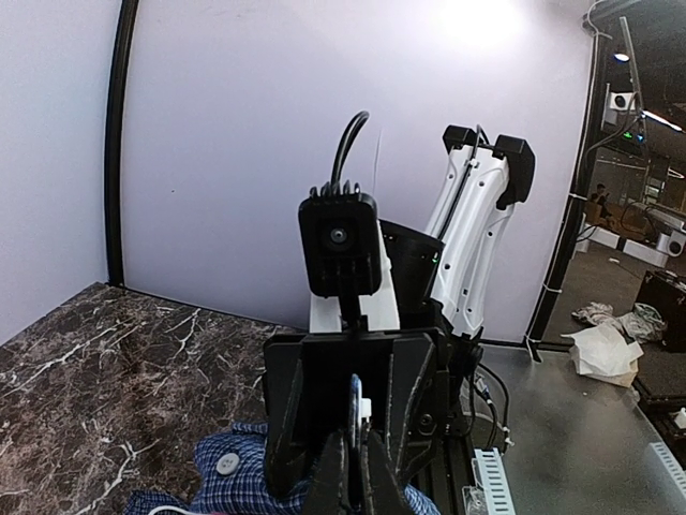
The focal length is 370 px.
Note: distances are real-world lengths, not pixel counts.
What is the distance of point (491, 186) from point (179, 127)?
640 millimetres

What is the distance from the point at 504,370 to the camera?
65.8 cm

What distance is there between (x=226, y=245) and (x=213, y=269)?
71 millimetres

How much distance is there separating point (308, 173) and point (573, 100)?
0.565 metres

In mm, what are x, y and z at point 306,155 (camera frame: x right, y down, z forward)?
(-61, -195, 692)

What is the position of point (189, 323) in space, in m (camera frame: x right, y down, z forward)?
(-0.294, 0.134, 0.681)

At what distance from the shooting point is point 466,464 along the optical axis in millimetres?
433

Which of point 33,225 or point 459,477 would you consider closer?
point 459,477

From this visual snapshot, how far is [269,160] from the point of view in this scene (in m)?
0.704

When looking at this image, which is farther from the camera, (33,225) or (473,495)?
(33,225)

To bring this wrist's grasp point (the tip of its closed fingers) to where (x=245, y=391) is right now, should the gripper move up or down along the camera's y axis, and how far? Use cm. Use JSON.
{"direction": "down", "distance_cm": 15.5}

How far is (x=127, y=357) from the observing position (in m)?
0.542

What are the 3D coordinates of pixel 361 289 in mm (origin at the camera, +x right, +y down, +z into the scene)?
(12, 16, 179)

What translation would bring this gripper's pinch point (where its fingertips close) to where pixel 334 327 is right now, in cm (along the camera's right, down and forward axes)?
(-0.4, -1.6, 10.0)

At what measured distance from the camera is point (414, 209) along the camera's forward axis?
70.2 cm

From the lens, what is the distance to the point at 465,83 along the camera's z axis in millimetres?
610

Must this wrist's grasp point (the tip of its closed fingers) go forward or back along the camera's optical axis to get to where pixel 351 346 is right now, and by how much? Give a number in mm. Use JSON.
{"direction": "forward", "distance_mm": 87}

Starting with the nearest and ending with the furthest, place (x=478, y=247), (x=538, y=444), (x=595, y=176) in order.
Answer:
(x=478, y=247) → (x=538, y=444) → (x=595, y=176)

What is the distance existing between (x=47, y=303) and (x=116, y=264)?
0.229 meters

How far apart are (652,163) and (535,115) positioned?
27.4 cm

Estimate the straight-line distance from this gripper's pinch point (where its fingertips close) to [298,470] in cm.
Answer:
5.7

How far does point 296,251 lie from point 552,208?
54.2 cm

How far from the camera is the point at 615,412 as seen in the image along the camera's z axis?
0.531 m

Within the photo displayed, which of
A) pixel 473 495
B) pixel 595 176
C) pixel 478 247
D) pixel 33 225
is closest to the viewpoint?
pixel 473 495

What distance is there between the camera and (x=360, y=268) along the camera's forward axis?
176mm

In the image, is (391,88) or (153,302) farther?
(153,302)

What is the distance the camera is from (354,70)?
2.061ft
